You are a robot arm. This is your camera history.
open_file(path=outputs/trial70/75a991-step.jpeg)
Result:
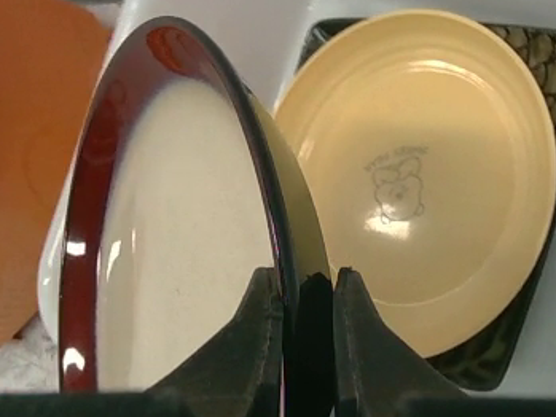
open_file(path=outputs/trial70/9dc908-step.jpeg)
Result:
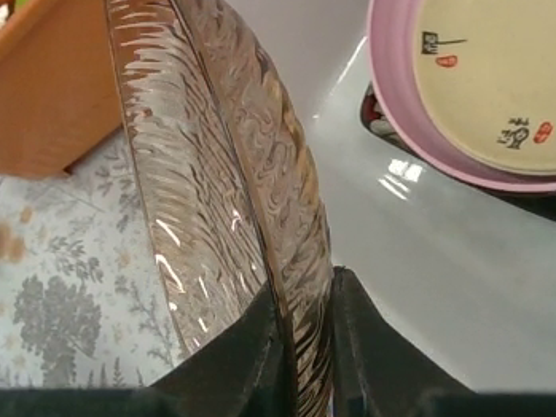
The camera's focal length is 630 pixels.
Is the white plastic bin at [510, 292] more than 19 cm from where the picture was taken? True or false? True.
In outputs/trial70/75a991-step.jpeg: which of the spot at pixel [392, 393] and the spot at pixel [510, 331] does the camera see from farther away The spot at pixel [510, 331].
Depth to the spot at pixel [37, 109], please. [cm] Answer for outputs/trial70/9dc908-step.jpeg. About 50.9 cm.
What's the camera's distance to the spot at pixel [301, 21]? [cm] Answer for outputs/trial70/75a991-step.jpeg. About 44.3 cm.
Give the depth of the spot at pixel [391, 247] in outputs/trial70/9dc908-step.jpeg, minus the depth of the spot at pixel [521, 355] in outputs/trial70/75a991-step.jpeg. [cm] 6.9 cm.
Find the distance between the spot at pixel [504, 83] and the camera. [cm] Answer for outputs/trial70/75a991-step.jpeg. About 31.7 cm.
